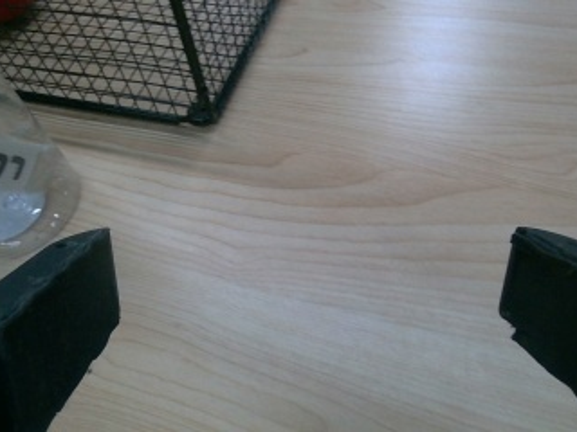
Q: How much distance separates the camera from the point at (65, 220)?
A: 20.7 centimetres or so.
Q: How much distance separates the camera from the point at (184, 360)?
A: 16.9 centimetres or so.
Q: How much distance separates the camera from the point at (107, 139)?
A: 24.2 centimetres or so.
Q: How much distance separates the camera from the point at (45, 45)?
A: 30.0 centimetres or so.
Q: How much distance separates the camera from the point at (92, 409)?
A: 16.1 centimetres or so.
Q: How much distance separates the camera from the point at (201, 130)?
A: 24.2 centimetres or so.
